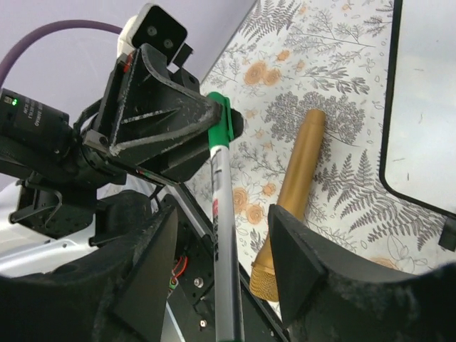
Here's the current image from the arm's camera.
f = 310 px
Question: Relative to the gripper, is the whiteboard seen at x=452, y=142 on the right or the left in this photo?
Answer: right

Question: Is the marker seen at x=228, y=298 supposed to come closer to the camera or go farther from the camera to get to the whiteboard seen at x=452, y=142?
Answer: farther

Question: To bring the marker seen at x=228, y=298 to the whiteboard seen at x=452, y=142, should the robot move it toward the left or the right side of the image?
Answer: right

Question: Does the whiteboard seen at x=452, y=142 need to move down or up in the image so that it reaches the marker seen at x=228, y=298?
Answer: down

